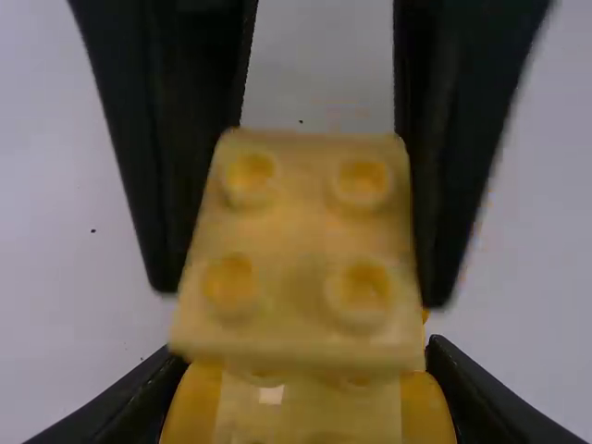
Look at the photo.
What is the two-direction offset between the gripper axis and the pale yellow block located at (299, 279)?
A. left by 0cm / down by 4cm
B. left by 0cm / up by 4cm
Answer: B. left by 0cm / up by 4cm
